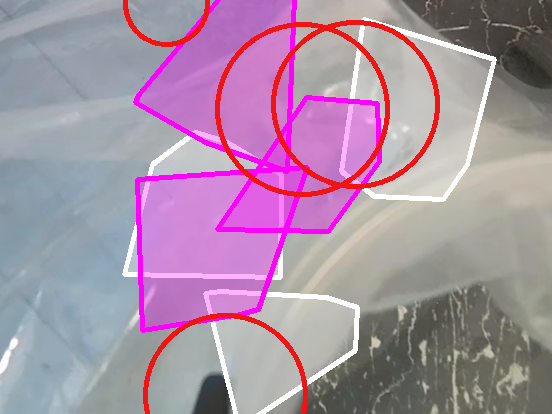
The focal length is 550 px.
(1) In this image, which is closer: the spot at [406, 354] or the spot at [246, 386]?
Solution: Should be the spot at [246, 386].
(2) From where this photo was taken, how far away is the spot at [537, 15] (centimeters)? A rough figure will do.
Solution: Its depth is about 38 cm.
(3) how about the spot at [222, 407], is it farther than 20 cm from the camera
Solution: no
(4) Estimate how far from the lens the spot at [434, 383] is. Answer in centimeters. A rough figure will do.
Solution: About 30 cm.
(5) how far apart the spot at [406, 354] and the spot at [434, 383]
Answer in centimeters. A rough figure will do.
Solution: Straight line: 2 cm.
